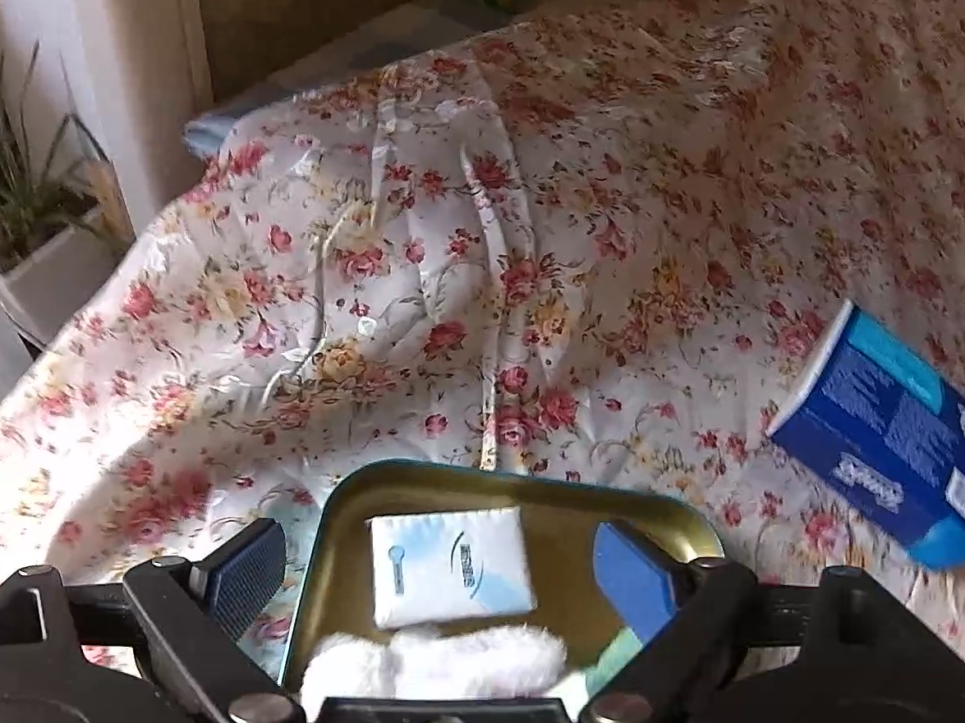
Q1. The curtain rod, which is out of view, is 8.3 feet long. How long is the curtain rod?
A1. The curtain rod is 8.3 feet long.

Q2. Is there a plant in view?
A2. Yes, at the left edge.

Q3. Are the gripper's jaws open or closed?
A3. Open.

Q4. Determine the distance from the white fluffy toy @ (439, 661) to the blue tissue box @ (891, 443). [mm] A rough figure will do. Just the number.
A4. 267

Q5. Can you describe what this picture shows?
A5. A gripper is held over a gold-coloured tray containing a white packet and a fluffy white item, on a floral cloth with a blue package to the right and a plant at the left edge.

